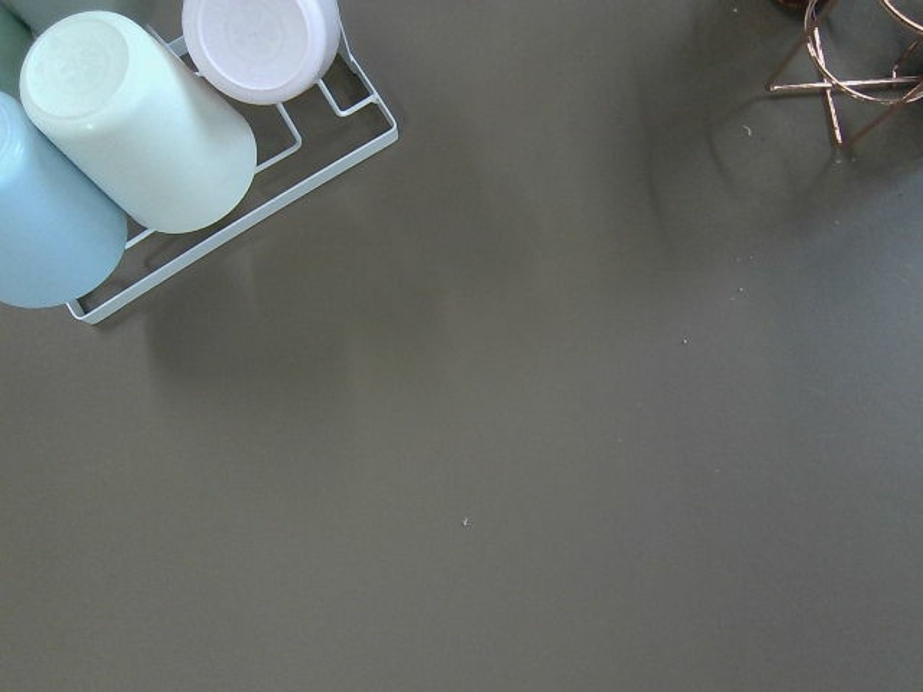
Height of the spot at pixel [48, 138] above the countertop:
153 millimetres
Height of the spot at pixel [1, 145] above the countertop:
159 millimetres
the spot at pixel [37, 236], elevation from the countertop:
131 millimetres
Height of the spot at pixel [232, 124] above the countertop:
111 millimetres
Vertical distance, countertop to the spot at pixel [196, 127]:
132 millimetres
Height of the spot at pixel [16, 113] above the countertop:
158 millimetres
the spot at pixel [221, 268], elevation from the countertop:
0 millimetres
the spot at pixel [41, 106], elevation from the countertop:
162 millimetres
